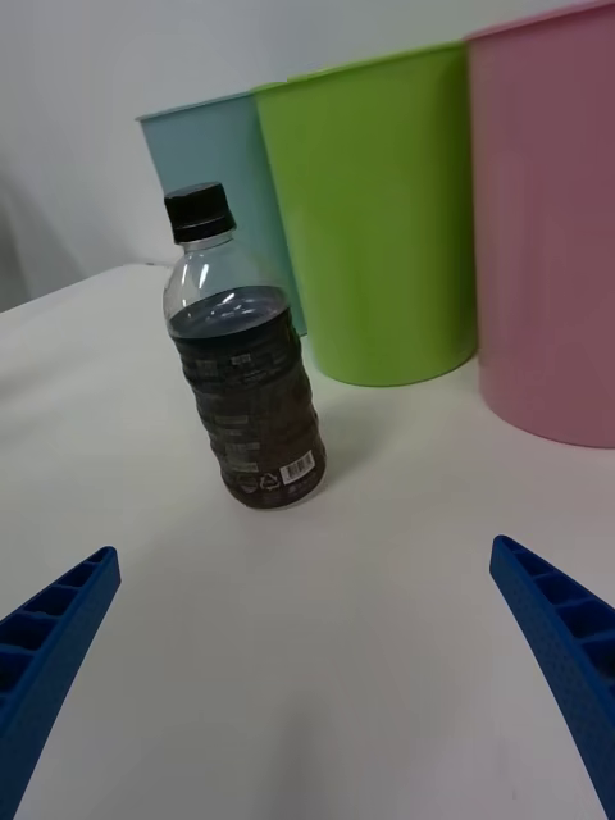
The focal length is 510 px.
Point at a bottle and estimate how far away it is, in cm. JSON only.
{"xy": [237, 342], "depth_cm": 25.0}
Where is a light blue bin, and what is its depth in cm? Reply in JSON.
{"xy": [227, 141], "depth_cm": 40.6}
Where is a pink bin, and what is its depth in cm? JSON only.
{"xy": [543, 112], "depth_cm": 22.4}
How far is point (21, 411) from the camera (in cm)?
50.1
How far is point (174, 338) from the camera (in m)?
0.26
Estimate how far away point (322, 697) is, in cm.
20.9
